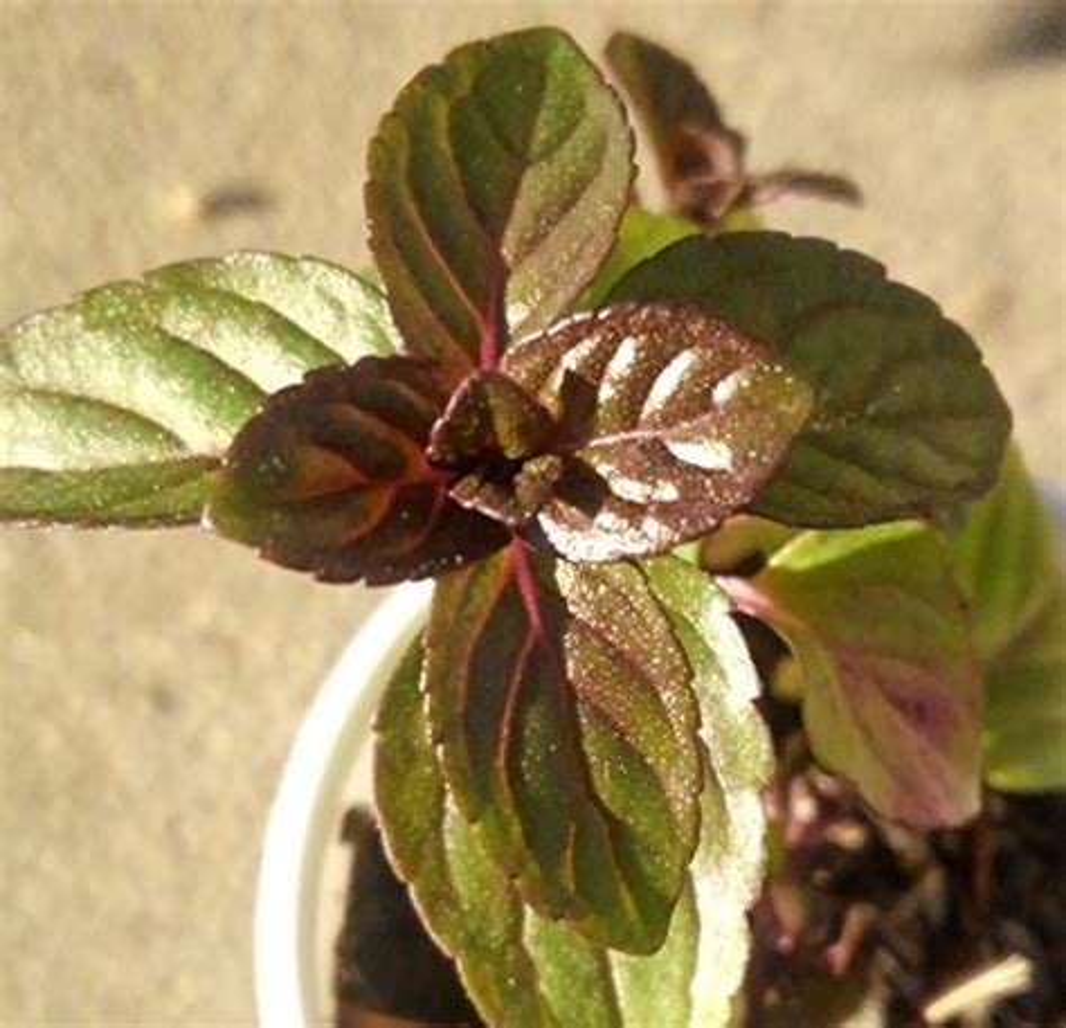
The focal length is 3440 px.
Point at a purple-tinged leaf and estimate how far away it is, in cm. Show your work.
Position in the image: (567, 736)
Endpoints: (509, 547), (644, 952)
Span in the image = √((644 − 509)² + (952 − 547)²) = 427 px
True span ≈ 4.4 cm
Distance from the camera = focal length × true span ÷ span in the image = 3440 × 4.4 ÷ 427 = 35.4 cm
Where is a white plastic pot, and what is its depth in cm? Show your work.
Position in the image: (318, 817)
Endpoints: (268, 1024), (390, 592)
Span in the image = √((390 − 268)² + (1024 − 592)²) = 449 px
True span ≈ 6.1 cm
Distance from the camera = focal length × true span ÷ span in the image = 3440 × 6.1 ÷ 449 = 46.7 cm
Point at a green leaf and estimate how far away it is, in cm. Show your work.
Position in the image: (547, 950)
Endpoints: (462, 972), (754, 716)
Span in the image = √((754 − 462)² + (972 − 716)²) = 388 px
True span ≈ 4.1 cm
Distance from the camera = focal length × true span ÷ span in the image = 3440 × 4.1 ÷ 388 = 36.4 cm
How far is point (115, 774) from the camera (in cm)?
60.6
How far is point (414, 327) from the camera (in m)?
0.361
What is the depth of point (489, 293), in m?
0.366
